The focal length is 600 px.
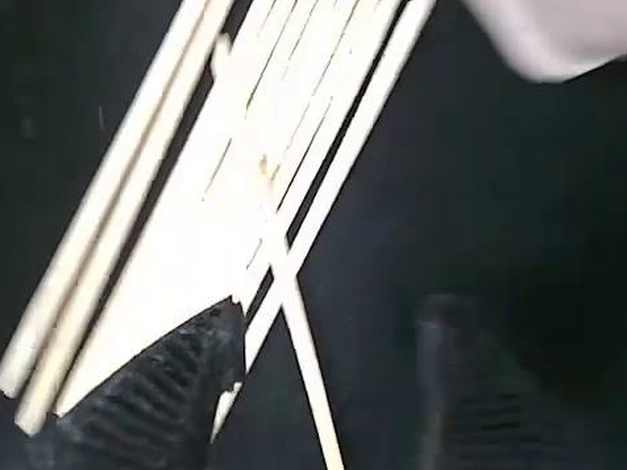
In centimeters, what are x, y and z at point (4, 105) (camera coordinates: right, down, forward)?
(-10.0, -4.2, 19.0)

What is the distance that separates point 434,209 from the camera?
21.0cm

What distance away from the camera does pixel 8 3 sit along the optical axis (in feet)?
0.604

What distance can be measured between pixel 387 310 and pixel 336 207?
4.2 cm

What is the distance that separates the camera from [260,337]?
0.700 ft

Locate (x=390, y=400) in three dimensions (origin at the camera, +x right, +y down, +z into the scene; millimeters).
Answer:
(28, 61, 223)

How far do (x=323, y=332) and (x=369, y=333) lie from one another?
0.055ft

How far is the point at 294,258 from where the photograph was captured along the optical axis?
0.209 m

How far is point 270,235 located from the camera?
0.676 ft

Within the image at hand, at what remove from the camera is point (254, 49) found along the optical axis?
0.632ft

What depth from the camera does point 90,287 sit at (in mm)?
204

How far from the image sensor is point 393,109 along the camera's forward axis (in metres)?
0.201

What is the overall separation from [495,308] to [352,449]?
0.074 meters

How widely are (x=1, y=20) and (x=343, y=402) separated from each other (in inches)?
6.82

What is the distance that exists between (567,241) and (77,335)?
0.175 meters

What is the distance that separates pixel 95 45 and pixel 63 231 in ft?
0.204

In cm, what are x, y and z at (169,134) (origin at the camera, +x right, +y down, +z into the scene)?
(-4.8, -3.3, 19.6)

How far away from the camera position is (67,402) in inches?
8.31
